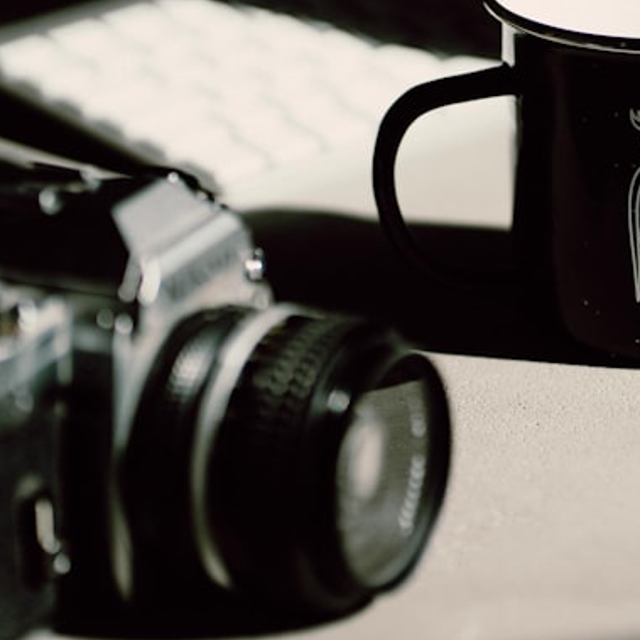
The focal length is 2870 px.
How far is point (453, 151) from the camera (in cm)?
79.4
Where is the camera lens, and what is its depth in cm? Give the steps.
Position in the image: (286, 458)
Opposite edges: (124, 468), (448, 448)
Size in the image = sqrt((448 - 124)**2 + (468 - 448)**2) = 325 px
True size ~ 6.3 cm
Distance = focal length * true size / size in the image = 2870 * 6.3 / 325 = 55.6 cm
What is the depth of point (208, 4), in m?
0.862
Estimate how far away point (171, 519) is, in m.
0.558
